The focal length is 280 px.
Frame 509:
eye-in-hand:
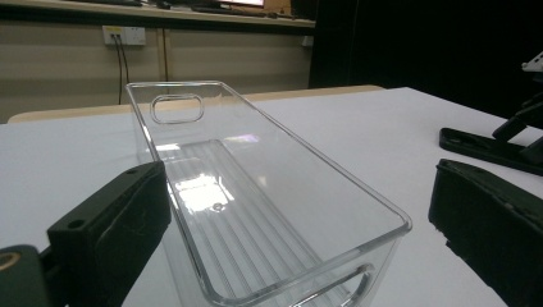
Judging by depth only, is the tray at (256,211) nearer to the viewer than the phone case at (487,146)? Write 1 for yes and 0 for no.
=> 1
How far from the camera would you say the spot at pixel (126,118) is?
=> ~0.370m
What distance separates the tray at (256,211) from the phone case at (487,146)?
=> ~0.365m
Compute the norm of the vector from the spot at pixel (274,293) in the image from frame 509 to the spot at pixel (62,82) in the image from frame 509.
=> ~1.471m
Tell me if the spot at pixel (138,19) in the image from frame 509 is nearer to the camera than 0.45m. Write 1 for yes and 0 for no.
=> 0
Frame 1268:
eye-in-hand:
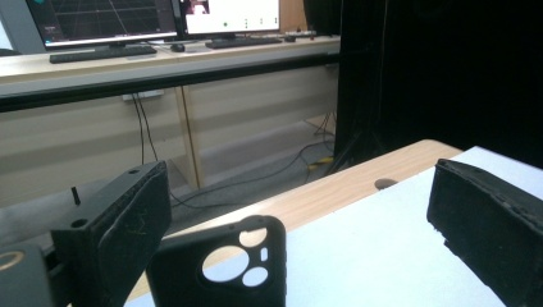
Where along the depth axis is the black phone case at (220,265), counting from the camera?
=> ~0.331m
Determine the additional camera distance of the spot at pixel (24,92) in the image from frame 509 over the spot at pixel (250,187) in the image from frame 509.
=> ~0.870m
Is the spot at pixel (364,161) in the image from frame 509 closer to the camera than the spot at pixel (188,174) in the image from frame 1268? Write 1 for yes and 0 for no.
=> 1
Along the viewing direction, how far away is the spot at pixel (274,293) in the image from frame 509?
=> ~0.093m
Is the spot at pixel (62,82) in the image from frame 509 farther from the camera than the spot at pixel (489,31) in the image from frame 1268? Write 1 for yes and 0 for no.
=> 1
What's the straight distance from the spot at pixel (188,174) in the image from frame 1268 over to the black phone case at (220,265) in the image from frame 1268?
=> ~1.335m
